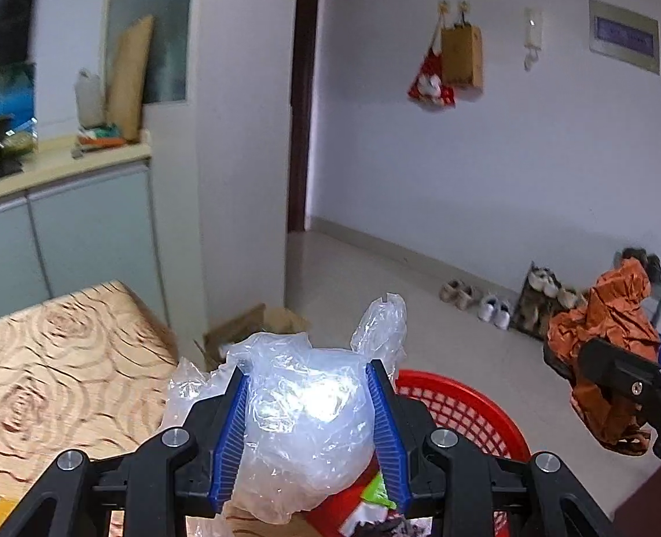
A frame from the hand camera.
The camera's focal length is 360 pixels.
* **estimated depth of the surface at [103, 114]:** 42.4 in.
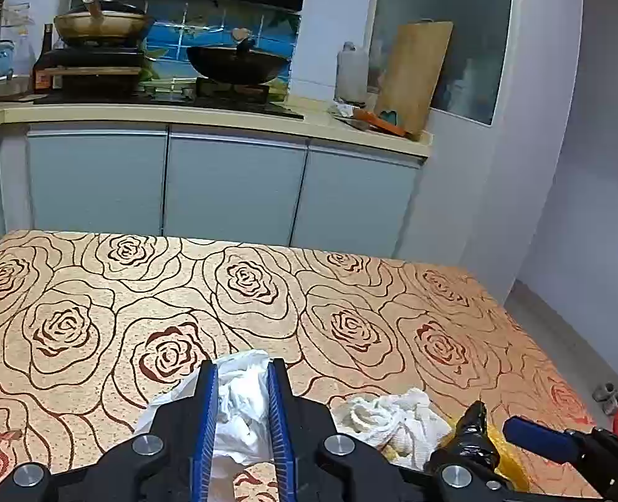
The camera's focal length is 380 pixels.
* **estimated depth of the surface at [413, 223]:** 46.7 in.
